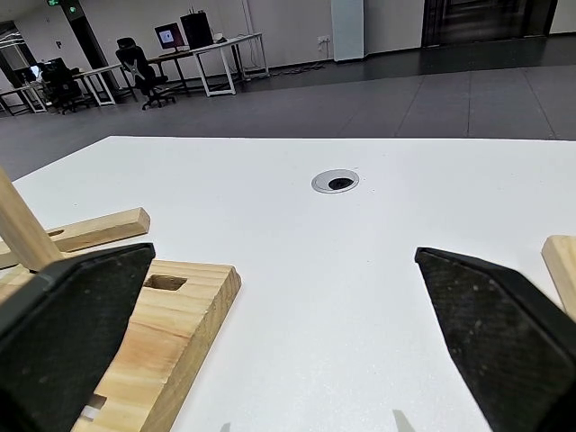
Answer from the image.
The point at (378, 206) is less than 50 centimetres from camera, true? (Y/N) Y
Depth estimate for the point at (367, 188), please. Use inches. Close to 12.3 inches.
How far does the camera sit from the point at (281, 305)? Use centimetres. I'd say 20.6 centimetres.
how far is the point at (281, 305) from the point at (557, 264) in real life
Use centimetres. Best guess: 19.2 centimetres.
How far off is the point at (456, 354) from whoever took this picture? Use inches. The point at (456, 354) sits about 3.0 inches away.
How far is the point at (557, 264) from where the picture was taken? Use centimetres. Somewhere near 18.3 centimetres.
